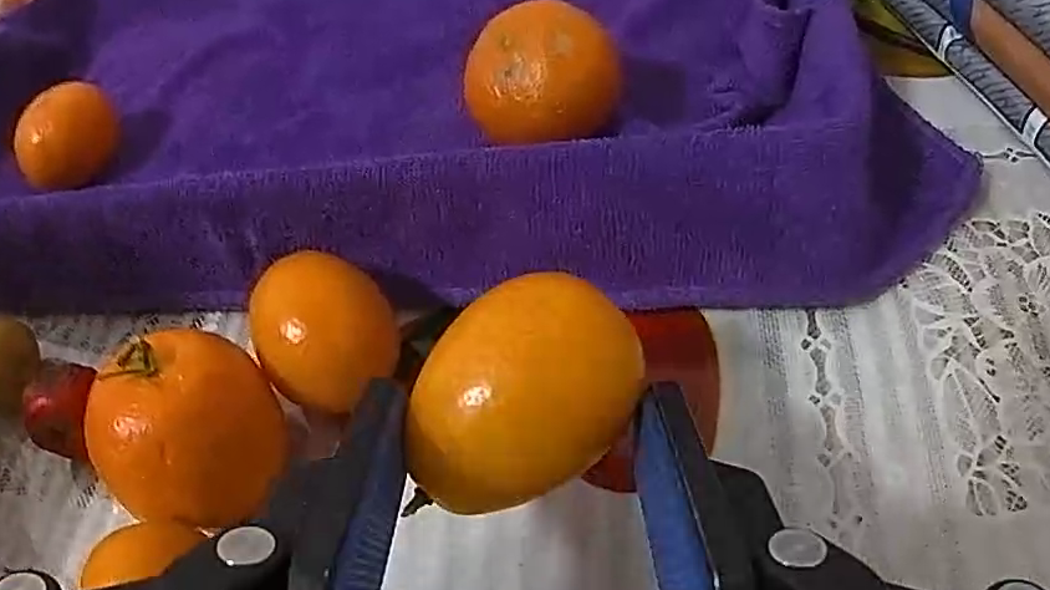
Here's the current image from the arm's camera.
If this image were rotated a full 360 degrees, on which side of the red fruit near [56, 405] would the big orange near [523, 390] be, right or left? Answer: right
Cropping away the half of the image without the red fruit near [56, 405], which half would be kept, right or left? Answer: left
